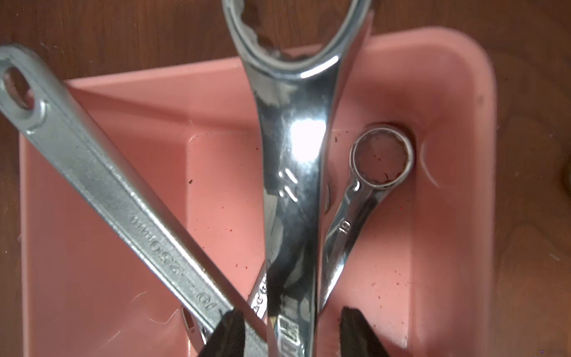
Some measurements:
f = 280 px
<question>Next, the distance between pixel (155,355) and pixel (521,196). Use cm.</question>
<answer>The distance is about 20.5 cm.</answer>
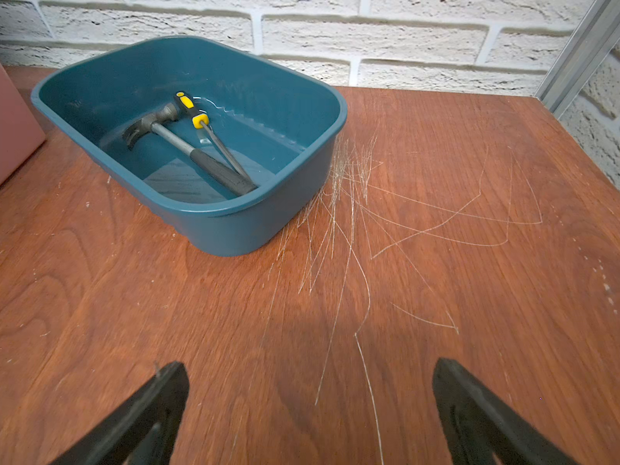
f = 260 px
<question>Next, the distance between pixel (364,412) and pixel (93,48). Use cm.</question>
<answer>The distance is about 55.0 cm.</answer>
